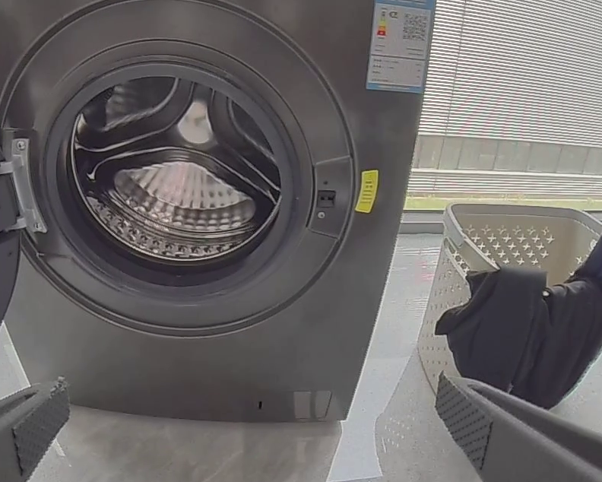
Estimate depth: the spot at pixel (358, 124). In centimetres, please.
42.5
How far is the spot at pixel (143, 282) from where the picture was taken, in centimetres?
51.7
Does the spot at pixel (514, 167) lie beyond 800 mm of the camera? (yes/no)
yes
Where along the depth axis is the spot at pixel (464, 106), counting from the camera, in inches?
49.6
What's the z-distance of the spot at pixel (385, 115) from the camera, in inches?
16.6
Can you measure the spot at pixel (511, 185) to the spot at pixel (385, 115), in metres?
1.281
